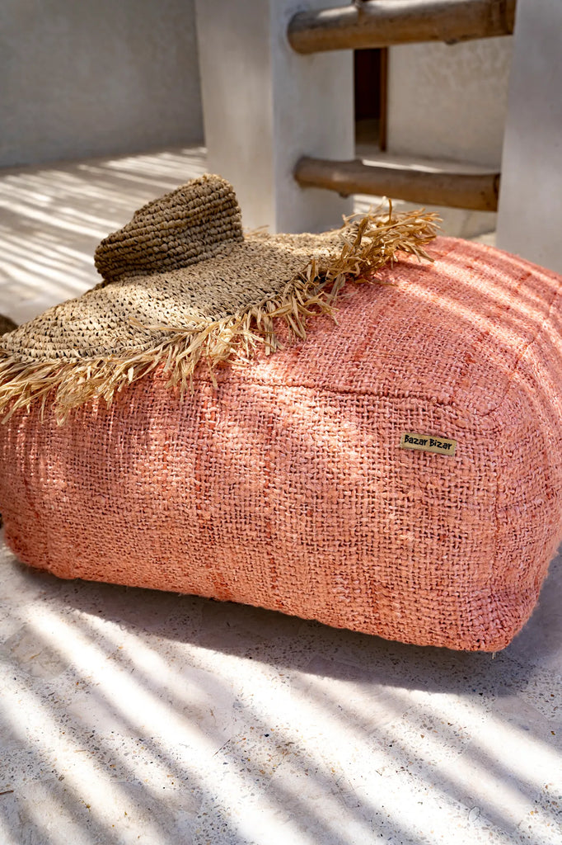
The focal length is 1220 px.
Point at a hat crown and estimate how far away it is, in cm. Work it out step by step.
Pixel: (173, 232)
Opposite edges: (97, 269), (236, 201)
Size in the image = √((236 − 97)² + (269 − 201)²) = 155 px
Physical size ≈ 17.9 cm
Distance = focal length × physical size ÷ size in the image = 1220 × 17.9 ÷ 155 = 140.9 cm
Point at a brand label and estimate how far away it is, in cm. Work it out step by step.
Pixel: (428, 444)
Opposite edges: (400, 438), (456, 448)
Size in the image = √((456 − 400)² + (448 − 438)²) = 57 px
Physical size ≈ 5.5 cm
Distance = focal length × physical size ÷ size in the image = 1220 × 5.5 ÷ 57 = 117.7 cm
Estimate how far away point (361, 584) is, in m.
1.24
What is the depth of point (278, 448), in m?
1.24
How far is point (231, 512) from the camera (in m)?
1.25
